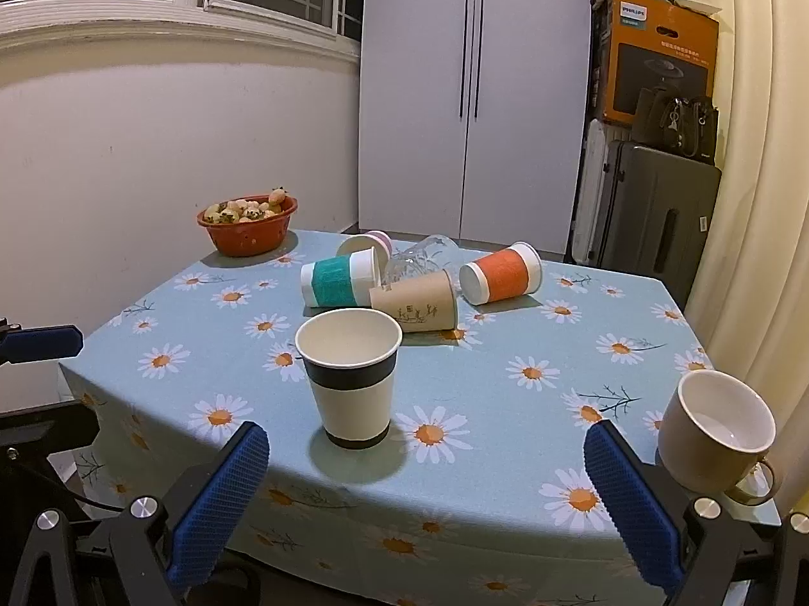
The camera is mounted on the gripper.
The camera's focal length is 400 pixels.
Q1. From the camera's view, which way should the paper cup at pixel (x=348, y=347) be slid if it is meant to get closer to the tan mug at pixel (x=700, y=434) sideways: left or right?
A1. right

Q2. In the image, which direction should the paper cup be nudged to increase its distance from the tan mug, right or left?
A2. left

